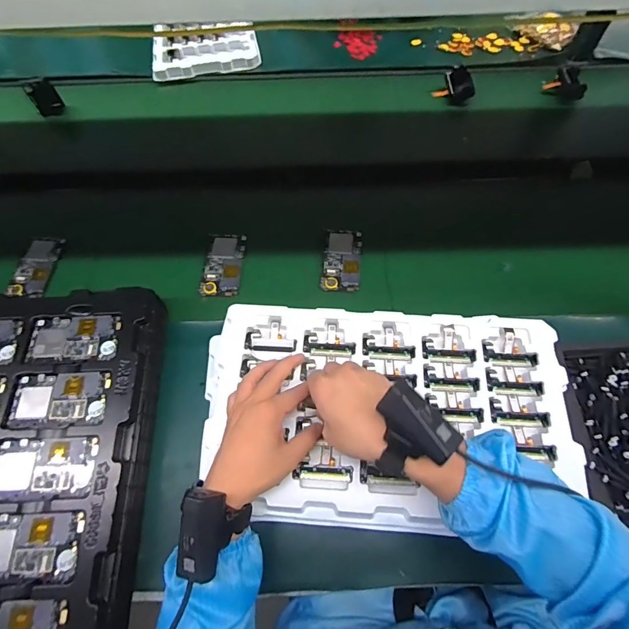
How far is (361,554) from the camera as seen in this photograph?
0.459 m

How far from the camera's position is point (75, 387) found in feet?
1.636

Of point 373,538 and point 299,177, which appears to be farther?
point 299,177

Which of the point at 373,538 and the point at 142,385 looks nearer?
the point at 373,538

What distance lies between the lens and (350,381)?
0.382 m

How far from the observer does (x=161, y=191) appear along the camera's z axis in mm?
709

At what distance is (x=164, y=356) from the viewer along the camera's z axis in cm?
56.1

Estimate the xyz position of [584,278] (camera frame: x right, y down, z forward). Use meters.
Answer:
(0.434, -0.057, 0.610)

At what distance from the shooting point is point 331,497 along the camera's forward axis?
0.418m

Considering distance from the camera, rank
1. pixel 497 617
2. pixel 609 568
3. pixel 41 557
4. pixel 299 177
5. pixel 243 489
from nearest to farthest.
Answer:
pixel 609 568 → pixel 243 489 → pixel 41 557 → pixel 497 617 → pixel 299 177

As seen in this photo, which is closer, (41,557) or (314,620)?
(41,557)

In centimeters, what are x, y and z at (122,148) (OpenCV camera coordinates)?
(-40.3, -34.8, 79.8)

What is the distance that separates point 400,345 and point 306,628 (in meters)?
0.441

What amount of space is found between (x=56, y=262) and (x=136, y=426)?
0.364 meters

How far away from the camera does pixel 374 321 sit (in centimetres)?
51.1

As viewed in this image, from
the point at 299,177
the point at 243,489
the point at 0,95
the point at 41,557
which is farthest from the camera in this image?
the point at 0,95

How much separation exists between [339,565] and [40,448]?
394 mm

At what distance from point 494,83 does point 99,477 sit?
3.361 feet

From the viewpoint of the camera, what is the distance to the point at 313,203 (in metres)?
0.685

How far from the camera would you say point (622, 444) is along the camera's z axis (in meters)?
0.448

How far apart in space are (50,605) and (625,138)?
1.268m

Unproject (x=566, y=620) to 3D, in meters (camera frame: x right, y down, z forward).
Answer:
(0.204, 0.248, 0.308)

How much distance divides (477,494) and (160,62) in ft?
3.418
